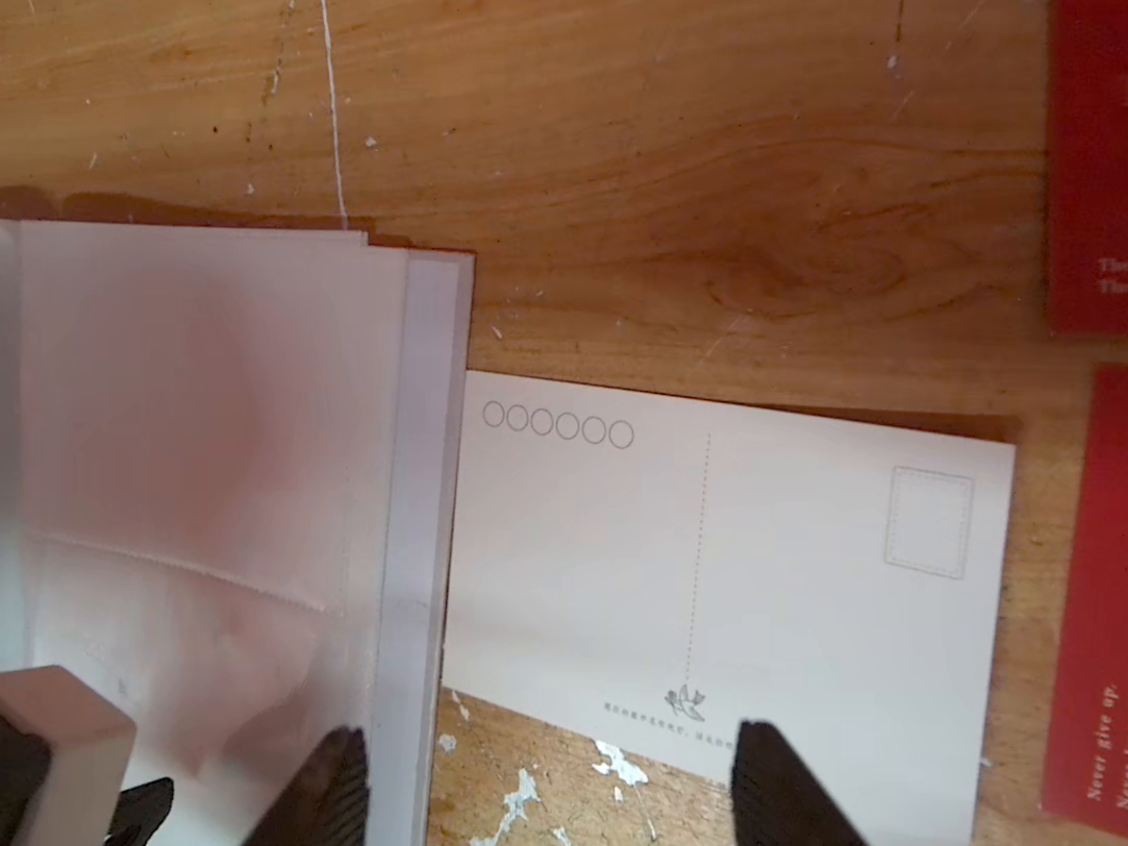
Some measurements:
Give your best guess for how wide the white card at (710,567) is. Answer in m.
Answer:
Somewhere near 0.091 m.
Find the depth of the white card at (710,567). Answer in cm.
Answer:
The camera is 18.3 cm from the white card at (710,567).
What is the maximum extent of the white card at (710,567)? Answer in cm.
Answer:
About 14.2 cm, I think.
